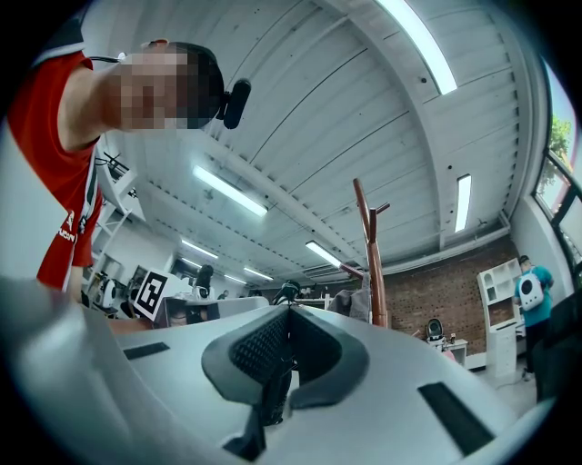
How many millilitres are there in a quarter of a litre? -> There are 250 millilitres in a quarter of a litre.
Can you tell how far point (407,282) is from the camera? (in feet) -> 8.6
Range to point (325,290)? (in feet) -> 14.7
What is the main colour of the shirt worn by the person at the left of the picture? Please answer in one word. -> Red.
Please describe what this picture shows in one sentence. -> The picture is a wide-angle view of an indoor workspace with a pale ceiling and a brick wall, showing a dark gripper-like device in the foreground, one person leaning in at the left and another standing in the background at the right.
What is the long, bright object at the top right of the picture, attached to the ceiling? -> It is a ceiling light.
Compare the depth of the spot @ (374,263) and point (336,286); which is closer to the camera? -> spot @ (374,263)
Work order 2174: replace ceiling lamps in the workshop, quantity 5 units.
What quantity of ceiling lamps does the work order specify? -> 5 units.
